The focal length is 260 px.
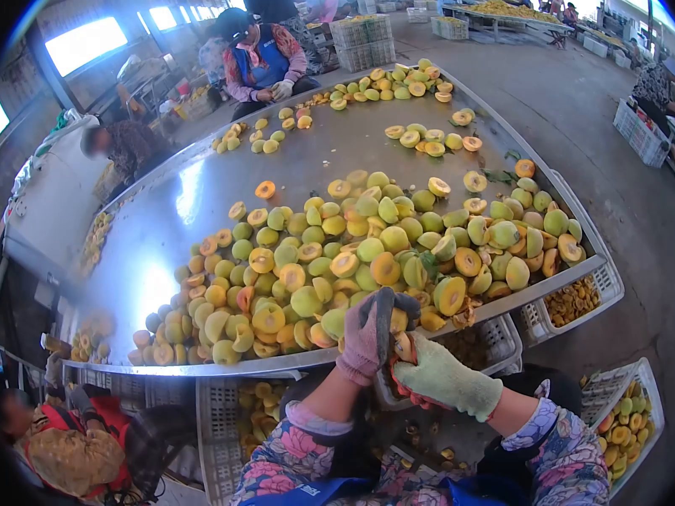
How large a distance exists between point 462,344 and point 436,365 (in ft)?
1.720

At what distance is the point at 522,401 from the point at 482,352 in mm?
540

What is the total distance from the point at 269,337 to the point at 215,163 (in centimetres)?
81.5

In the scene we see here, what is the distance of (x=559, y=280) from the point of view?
33.6 cm

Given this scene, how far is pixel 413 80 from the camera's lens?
0.808 m

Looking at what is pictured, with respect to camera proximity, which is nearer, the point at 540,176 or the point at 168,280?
the point at 540,176

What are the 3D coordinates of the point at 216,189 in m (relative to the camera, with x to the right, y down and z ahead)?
(-0.443, -0.230, 0.850)

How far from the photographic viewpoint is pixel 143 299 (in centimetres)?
66.3

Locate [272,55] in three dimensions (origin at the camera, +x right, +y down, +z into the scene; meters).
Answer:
(-0.355, -1.022, 1.024)

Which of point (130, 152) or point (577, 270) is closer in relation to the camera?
point (577, 270)

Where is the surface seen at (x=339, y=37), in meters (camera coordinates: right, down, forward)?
(-0.011, -2.015, 1.791)

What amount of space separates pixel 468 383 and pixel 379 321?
0.134 m

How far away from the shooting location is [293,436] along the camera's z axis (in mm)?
280

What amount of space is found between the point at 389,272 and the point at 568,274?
35.1 centimetres

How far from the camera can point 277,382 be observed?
2.406 feet

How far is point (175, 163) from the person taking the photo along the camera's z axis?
1.075m

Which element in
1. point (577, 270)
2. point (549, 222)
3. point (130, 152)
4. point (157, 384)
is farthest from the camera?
point (130, 152)

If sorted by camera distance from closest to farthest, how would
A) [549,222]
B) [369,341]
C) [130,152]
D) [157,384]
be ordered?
1. [369,341]
2. [549,222]
3. [157,384]
4. [130,152]

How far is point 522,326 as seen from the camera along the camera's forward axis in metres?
0.607

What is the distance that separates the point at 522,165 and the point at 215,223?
2.913ft

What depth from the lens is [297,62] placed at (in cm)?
108.1

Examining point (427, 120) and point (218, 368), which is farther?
point (427, 120)

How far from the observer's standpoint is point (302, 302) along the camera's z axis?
462mm
